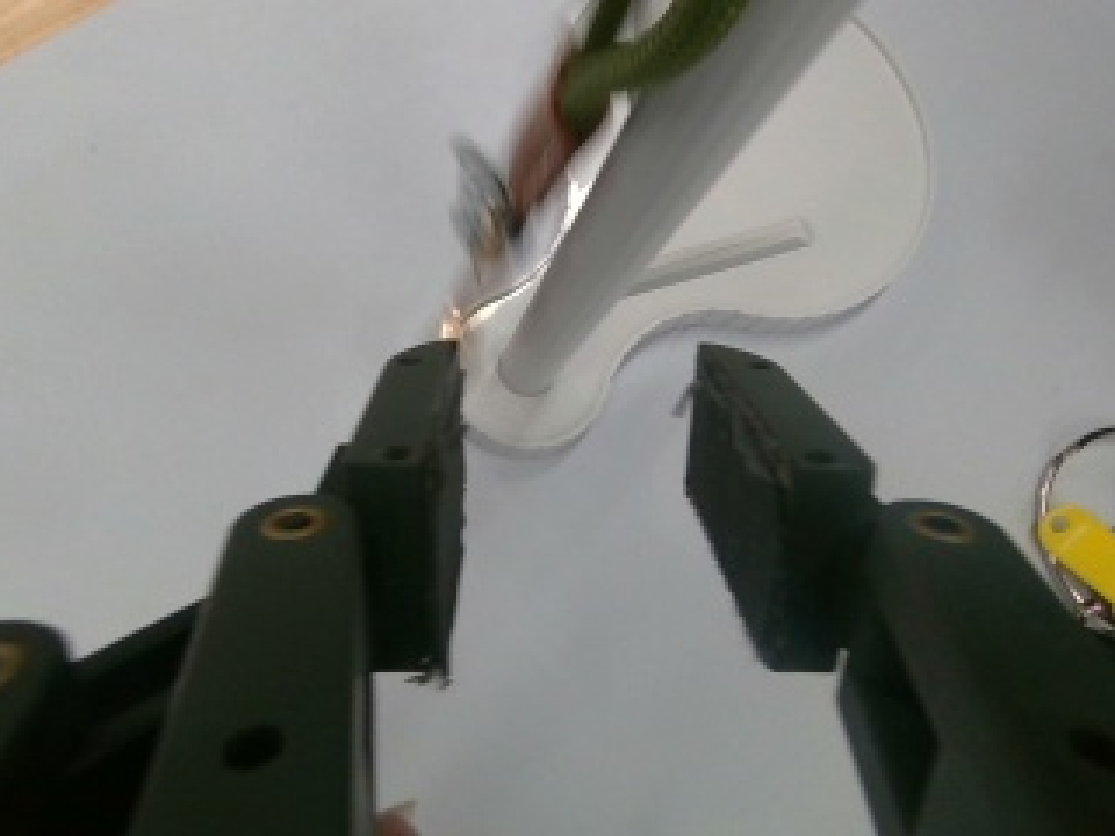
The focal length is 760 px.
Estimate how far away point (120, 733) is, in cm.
6.4
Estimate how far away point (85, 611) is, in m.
0.224
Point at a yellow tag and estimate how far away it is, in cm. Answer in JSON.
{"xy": [1102, 559], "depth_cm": 29.2}
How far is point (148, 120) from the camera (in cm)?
26.2
